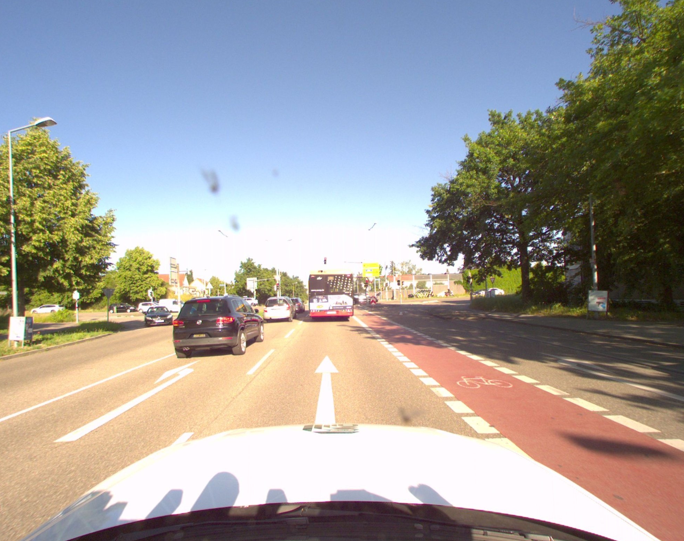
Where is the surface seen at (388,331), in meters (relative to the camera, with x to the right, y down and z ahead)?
(1.89, 2.55, 14.11)

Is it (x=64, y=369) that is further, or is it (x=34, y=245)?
(x=34, y=245)

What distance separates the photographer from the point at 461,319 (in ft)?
62.7

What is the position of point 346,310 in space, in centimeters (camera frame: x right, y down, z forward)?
(18, 225, 1894)

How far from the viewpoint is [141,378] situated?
6646 mm

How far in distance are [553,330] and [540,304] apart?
9526mm

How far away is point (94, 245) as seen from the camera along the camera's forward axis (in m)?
15.3

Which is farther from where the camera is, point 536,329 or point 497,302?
point 497,302

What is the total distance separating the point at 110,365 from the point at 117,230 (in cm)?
982

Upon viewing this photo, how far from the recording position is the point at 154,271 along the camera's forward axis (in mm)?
69016

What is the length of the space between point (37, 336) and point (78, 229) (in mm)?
4990

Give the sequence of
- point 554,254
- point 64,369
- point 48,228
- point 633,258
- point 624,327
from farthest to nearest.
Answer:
point 554,254 → point 633,258 → point 48,228 → point 624,327 → point 64,369

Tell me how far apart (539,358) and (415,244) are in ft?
56.2

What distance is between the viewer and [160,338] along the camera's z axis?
1486 centimetres

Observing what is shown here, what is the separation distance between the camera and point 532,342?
413 inches

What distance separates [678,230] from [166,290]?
3074 inches

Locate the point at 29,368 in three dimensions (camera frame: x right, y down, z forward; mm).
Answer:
(-8564, 2649, 8635)

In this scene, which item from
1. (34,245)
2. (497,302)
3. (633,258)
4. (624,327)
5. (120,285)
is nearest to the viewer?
(624,327)

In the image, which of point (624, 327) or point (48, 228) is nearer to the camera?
point (624, 327)

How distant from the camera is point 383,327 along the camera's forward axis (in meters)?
16.0

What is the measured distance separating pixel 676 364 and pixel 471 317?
40.2 feet

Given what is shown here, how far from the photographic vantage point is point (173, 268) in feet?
135

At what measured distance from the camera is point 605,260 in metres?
16.7
